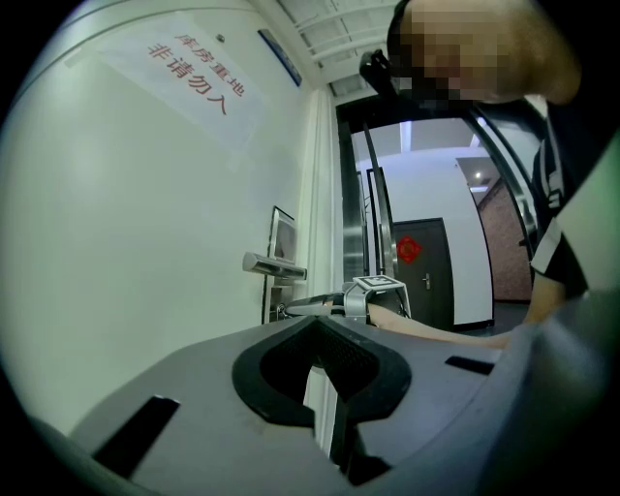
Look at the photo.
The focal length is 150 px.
[INFO] the surface at (432, 320) camera range: 340.9 cm.
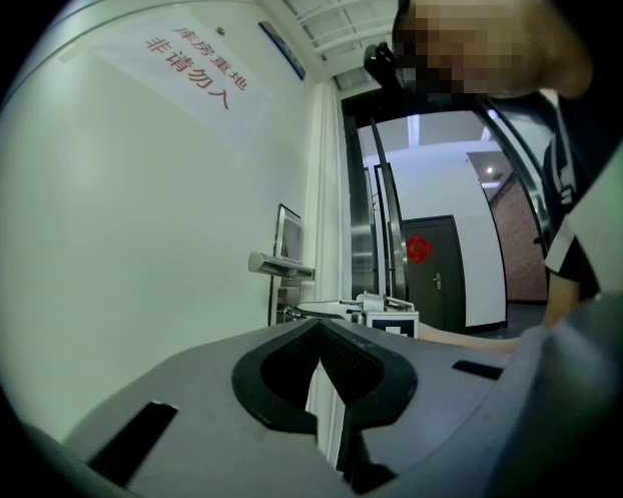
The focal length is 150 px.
[INFO] the surface at (418, 250) camera range: 377.4 cm.
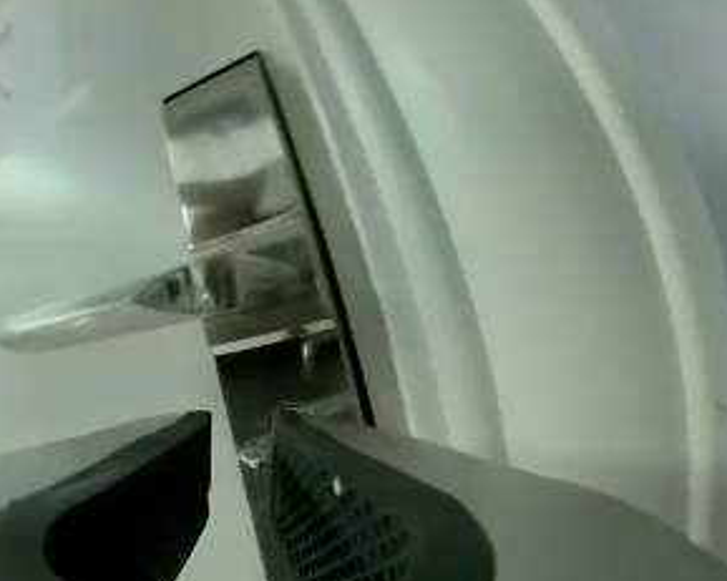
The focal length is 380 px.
[INFO] the surface at (413, 184) camera range: 14.7 cm.
